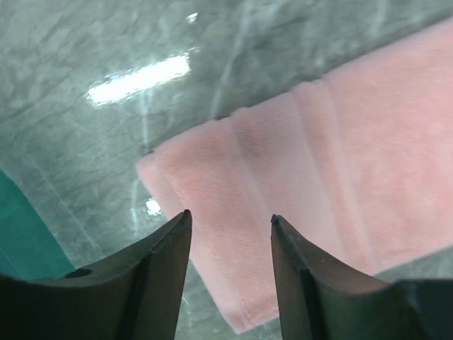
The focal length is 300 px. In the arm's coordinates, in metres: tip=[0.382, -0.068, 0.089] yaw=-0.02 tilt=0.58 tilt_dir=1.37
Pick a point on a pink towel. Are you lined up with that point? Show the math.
Pink towel: pixel (368, 155)
Going straight down, the gripper lands at: (223, 176)
Gap right in the picture: about 0.111 m
Gap up in the picture: about 0.015 m
Picture right, in the arm's axes = (cos(yaw), sin(yaw)) = (cos(-0.02), sin(-0.02)) = (1.000, -0.020)
Picture up, in the arm's axes = (-sin(yaw), cos(yaw)) = (0.020, 1.000)
Move = gap right * picture right + gap up * picture up = 0.111 * (1.000, -0.020) + 0.015 * (0.020, 1.000) = (0.111, 0.013) m
New position = tip + move = (0.382, -0.068) + (0.111, 0.013) = (0.493, -0.055) m
Distance to move = sqrt(0.111^2 + 0.013^2) = 0.112 m
Lined up (within 0.02 m)? 0.112 >= 0.02, so no
